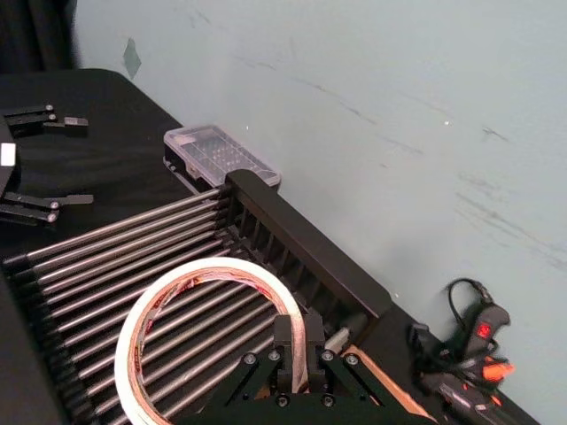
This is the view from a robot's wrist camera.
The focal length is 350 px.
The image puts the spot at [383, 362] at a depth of 35 cm.
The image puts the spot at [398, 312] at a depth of 40 cm.
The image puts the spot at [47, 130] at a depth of 30 cm.
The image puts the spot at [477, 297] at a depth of 33 cm.
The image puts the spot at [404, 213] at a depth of 36 cm.
